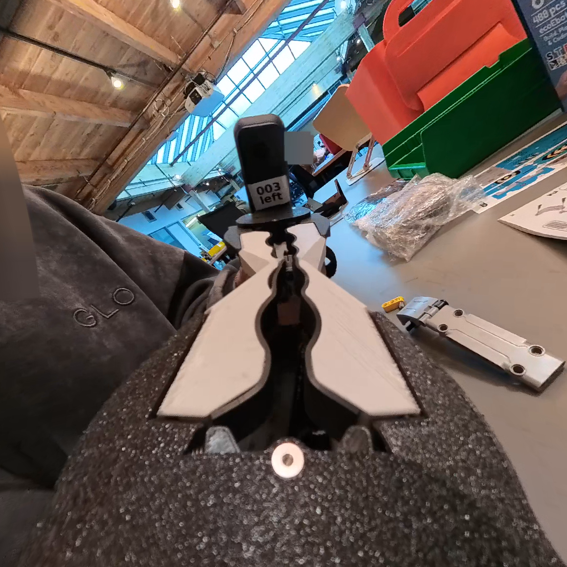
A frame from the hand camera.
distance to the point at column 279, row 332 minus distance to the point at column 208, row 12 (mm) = -3740
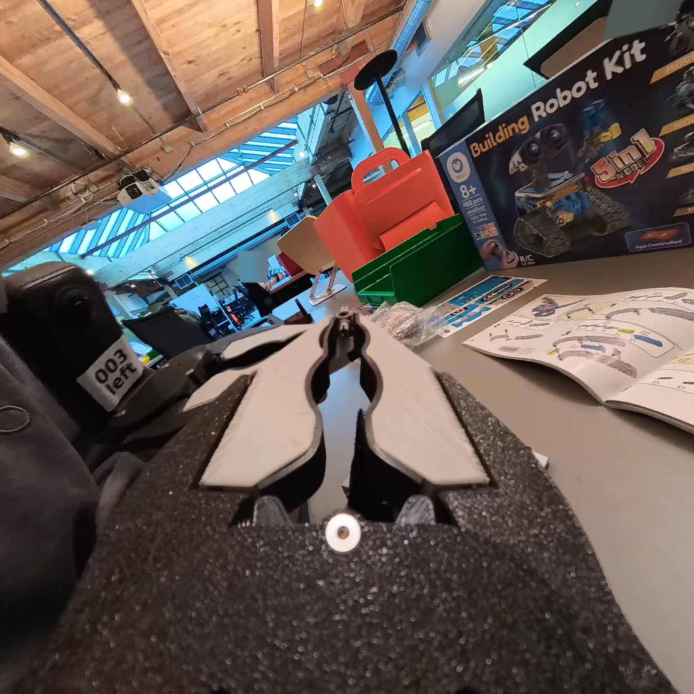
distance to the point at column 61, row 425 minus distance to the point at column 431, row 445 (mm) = 204
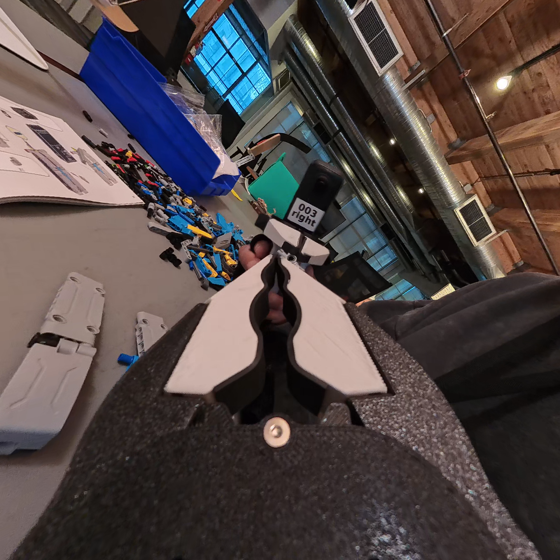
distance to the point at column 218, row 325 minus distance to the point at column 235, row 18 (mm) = -4710
